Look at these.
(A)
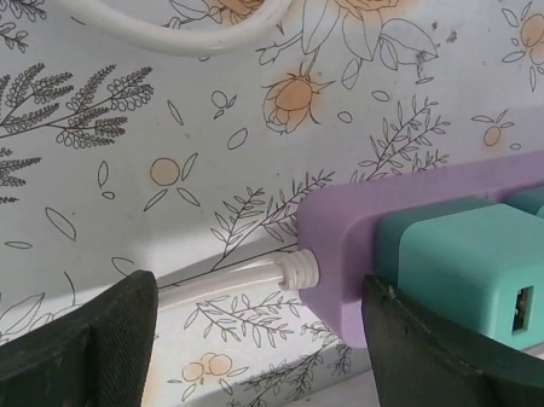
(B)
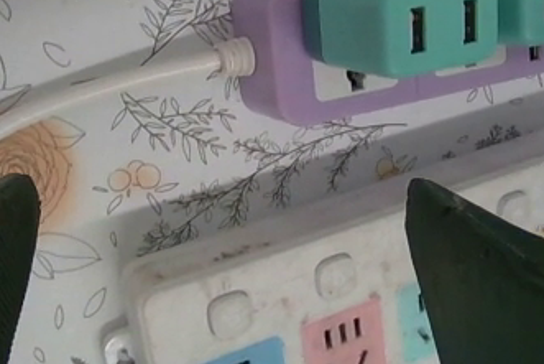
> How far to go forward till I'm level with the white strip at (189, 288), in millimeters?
Around 10 mm
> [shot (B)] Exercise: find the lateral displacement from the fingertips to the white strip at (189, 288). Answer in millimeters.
Left 9 mm
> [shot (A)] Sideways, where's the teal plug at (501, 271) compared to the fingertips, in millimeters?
Right 56 mm
